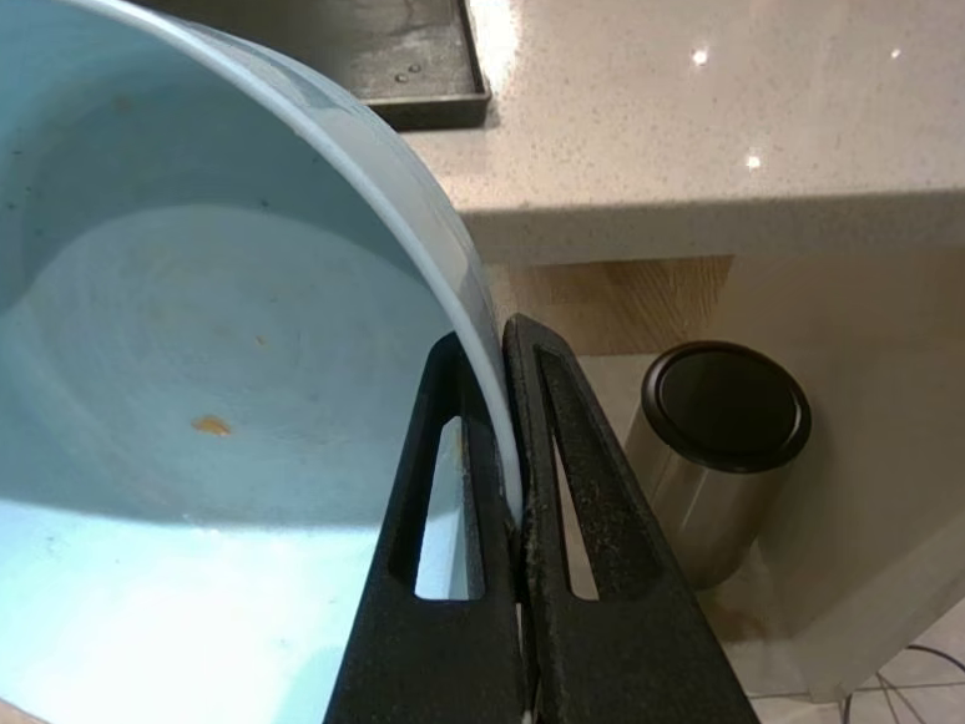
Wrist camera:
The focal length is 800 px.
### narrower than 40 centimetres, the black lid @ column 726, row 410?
yes

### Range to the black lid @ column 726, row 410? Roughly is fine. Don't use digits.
ninety-eight centimetres

